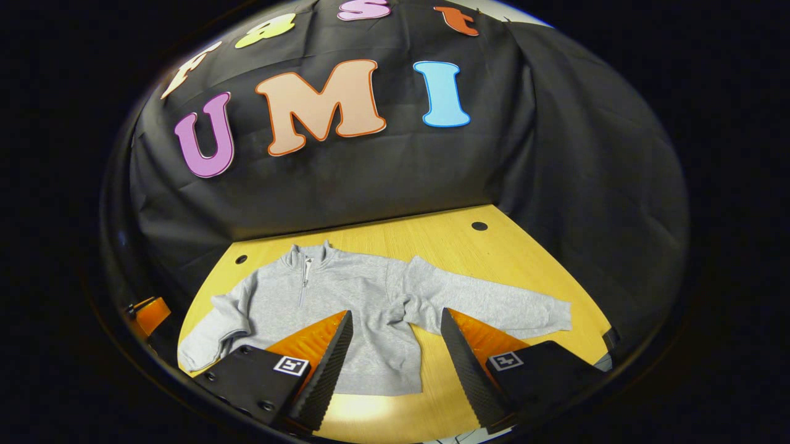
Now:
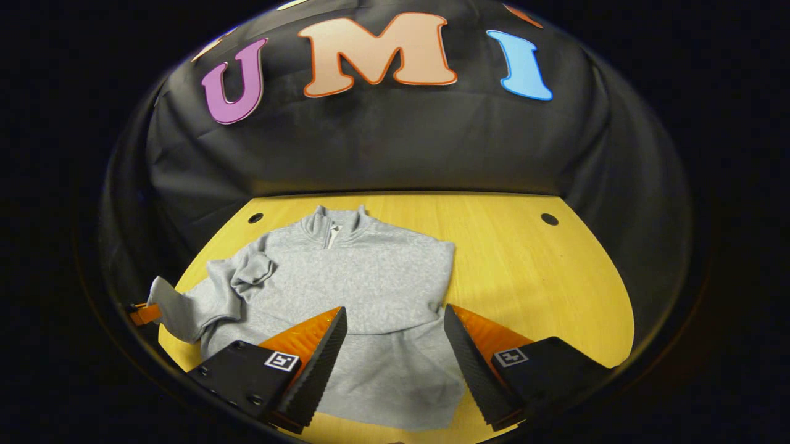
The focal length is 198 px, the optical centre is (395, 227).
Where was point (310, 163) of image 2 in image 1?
[279, 209]
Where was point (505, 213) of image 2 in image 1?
[439, 228]
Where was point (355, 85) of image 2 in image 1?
[307, 143]
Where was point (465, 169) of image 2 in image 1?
[401, 199]
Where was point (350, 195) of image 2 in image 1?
[316, 233]
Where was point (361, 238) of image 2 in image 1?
[329, 265]
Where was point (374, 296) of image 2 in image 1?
[346, 302]
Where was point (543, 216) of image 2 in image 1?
[473, 224]
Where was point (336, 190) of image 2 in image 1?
[303, 230]
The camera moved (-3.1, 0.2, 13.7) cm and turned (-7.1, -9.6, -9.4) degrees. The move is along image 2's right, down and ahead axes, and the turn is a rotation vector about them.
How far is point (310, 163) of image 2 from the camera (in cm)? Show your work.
In image 1: (279, 209)
Lens distortion: too large to triangulate
Estimated depth ~ 48.3 cm
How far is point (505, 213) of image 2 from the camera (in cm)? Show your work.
In image 1: (439, 228)
Lens distortion: too large to triangulate
Estimated depth ~ 43.0 cm
